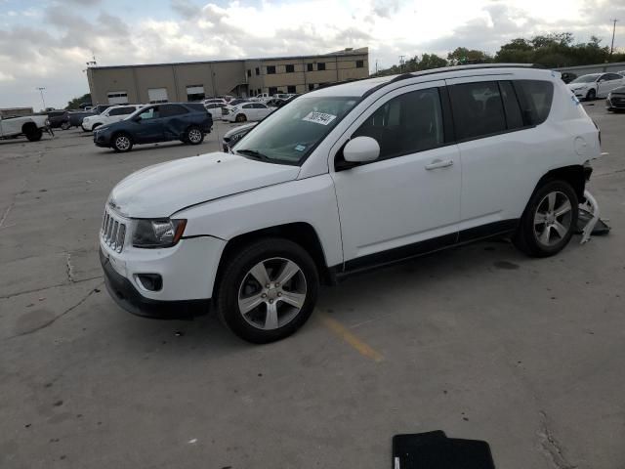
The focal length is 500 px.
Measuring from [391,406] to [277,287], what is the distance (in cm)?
116

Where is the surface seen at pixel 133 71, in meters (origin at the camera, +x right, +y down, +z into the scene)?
(-27.50, -24.95, 76.44)

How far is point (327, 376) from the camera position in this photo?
126 inches

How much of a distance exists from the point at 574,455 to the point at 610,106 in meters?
22.1

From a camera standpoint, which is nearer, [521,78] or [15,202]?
[521,78]

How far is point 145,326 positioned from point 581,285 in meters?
3.71

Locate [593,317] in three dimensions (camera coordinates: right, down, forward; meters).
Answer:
(2.12, 0.62, 3.76)

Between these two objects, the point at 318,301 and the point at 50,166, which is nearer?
the point at 318,301

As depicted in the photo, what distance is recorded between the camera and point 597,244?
527 centimetres

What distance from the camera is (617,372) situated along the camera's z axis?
3047 millimetres

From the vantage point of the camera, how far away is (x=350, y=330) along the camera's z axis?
12.4 feet

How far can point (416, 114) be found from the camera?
13.3 feet

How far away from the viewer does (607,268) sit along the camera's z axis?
15.3 feet

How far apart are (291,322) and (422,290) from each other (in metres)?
1.36

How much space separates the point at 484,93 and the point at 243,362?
120 inches

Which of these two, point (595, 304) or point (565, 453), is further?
point (595, 304)

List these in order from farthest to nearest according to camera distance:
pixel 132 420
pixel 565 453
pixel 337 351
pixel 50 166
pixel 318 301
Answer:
pixel 50 166
pixel 318 301
pixel 337 351
pixel 132 420
pixel 565 453

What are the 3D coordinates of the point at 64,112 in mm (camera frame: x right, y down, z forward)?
(-21620, -10618, 43500)

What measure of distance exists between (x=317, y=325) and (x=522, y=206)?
2225 millimetres

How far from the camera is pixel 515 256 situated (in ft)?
16.7

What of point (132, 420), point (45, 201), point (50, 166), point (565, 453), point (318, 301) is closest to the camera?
point (565, 453)

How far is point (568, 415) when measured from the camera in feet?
8.87

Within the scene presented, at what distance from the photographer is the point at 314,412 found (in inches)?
113
